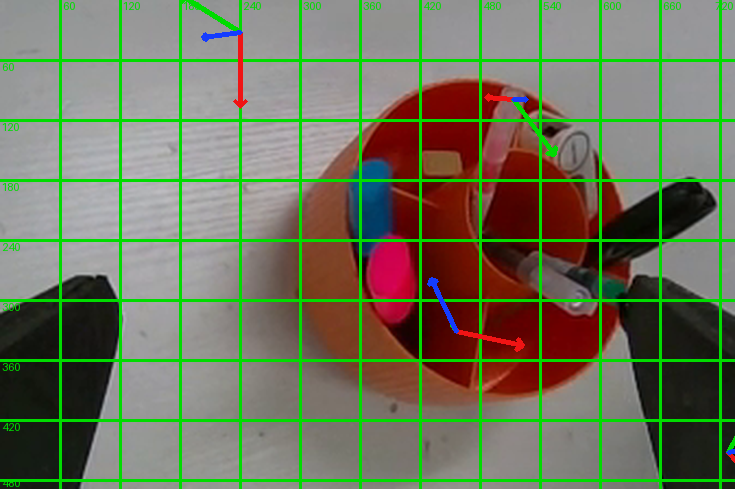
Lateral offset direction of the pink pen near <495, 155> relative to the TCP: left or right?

right

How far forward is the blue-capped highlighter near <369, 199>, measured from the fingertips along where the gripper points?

5.4 in

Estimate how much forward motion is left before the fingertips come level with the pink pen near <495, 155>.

6.0 in

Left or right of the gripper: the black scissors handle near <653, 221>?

right

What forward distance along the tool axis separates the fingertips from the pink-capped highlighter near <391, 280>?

4.2 in

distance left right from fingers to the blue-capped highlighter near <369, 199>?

0.3 in left

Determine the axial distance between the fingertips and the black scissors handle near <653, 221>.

5.4 in

